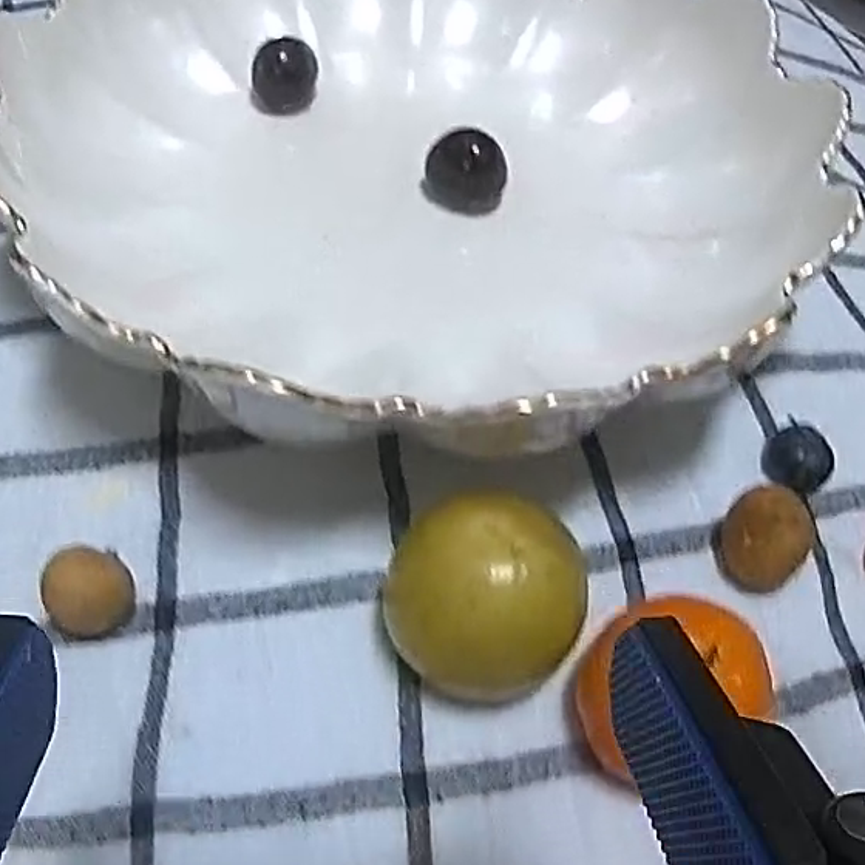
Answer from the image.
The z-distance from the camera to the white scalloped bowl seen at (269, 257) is 307 millimetres.
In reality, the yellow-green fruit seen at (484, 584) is 45 millimetres wide.
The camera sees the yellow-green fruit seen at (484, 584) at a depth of 199 millimetres.
